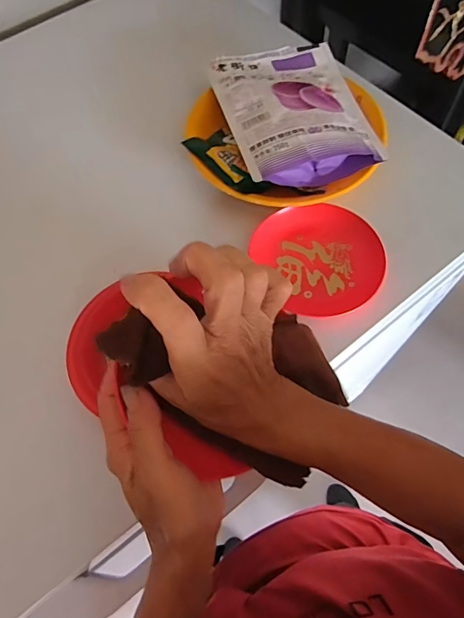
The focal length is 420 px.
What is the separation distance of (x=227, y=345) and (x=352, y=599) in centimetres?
19.4

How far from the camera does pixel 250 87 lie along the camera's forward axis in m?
0.521

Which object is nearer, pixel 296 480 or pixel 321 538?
pixel 296 480

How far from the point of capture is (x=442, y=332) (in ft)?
4.591

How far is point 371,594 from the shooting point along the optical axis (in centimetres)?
27.7

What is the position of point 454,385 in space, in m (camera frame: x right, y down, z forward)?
(0.761, 0.263, 1.436)

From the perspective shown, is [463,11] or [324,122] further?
[463,11]

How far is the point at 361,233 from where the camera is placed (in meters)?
0.471

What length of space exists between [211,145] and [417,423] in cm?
137.4

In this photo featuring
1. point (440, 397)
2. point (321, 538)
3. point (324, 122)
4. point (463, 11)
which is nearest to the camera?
point (321, 538)

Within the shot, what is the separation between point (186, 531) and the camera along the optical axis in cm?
24.9

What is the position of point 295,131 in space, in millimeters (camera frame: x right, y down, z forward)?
(72, -201, 476)

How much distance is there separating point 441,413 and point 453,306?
398mm

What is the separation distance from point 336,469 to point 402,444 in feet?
0.169

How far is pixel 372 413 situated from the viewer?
1.559 metres

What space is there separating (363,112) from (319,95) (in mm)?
60

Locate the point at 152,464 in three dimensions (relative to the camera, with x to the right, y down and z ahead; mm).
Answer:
(-48, 92, 250)

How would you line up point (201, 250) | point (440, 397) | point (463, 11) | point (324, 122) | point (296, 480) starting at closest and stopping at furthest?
point (201, 250), point (296, 480), point (324, 122), point (463, 11), point (440, 397)

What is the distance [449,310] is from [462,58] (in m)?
0.828

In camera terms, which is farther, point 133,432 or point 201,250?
point 133,432

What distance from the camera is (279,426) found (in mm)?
273

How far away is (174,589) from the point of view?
0.844 feet

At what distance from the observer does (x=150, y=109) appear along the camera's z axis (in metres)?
0.664
